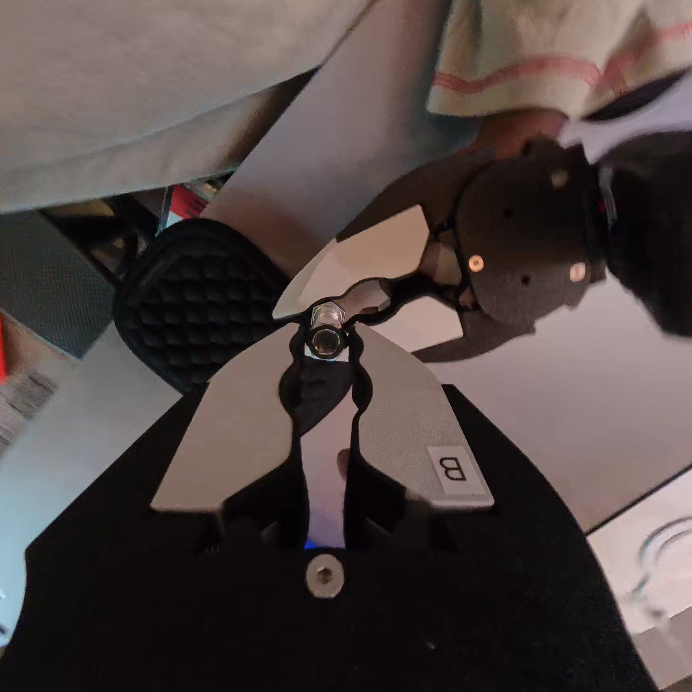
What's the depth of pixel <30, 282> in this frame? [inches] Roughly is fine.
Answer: 11
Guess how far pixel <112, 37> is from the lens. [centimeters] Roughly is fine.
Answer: 12
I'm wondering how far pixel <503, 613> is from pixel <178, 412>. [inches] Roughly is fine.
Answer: 3
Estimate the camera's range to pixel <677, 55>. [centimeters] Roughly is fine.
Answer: 20
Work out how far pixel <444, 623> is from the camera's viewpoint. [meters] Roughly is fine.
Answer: 0.05
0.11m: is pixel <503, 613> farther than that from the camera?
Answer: nope
